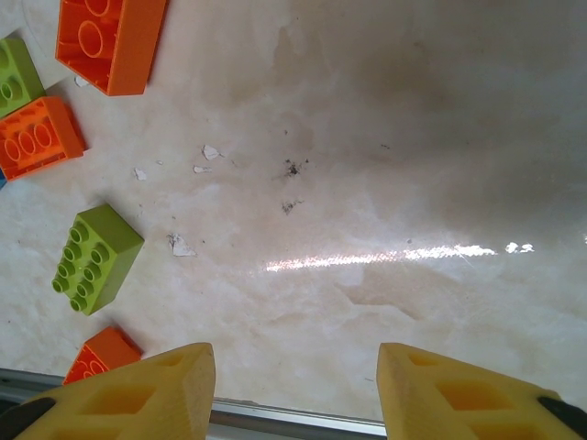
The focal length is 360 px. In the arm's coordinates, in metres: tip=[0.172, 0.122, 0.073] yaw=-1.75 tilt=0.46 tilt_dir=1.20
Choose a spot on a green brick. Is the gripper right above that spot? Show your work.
Green brick: pixel (101, 251)
Where the gripper would land: (364, 257)
Error right in the image ≈ -0.131 m
Error up in the image ≈ -0.014 m
Image right, in the arm's axes = (cos(yaw), sin(yaw)) = (cos(-1.75), sin(-1.75)) = (-0.178, -0.984)
Image up, in the arm's axes = (-sin(yaw), cos(yaw)) = (0.984, -0.178)
Move = error right * image right + error up * image up = -0.131 * (-0.178, -0.984) + (-0.014) * (0.984, -0.178) = (0.010, 0.131) m
New position = tip + move = (0.172, 0.122) + (0.010, 0.131) = (0.182, 0.253) m
Length of the move = sqrt(0.010^2 + 0.131^2) = 0.131 m
Lined up (within 0.02 m)? 0.131 >= 0.02, so no
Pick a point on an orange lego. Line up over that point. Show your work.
Orange lego: pixel (106, 37)
Where the gripper would land: (364, 257)
Error right in the image ≈ -0.102 m
Error up in the image ≈ 0.084 m
Image right, in the arm's axes = (cos(yaw), sin(yaw)) = (cos(-1.75), sin(-1.75)) = (-0.178, -0.984)
Image up, in the arm's axes = (-sin(yaw), cos(yaw)) = (0.984, -0.178)
Move = error right * image right + error up * image up = -0.102 * (-0.178, -0.984) + 0.084 * (0.984, -0.178) = (0.101, 0.085) m
New position = tip + move = (0.172, 0.122) + (0.101, 0.085) = (0.273, 0.207) m
Length of the move = sqrt(0.101^2 + 0.085^2) = 0.132 m
Lined up to begin with (within 0.02 m)? 0.132 >= 0.02, so no
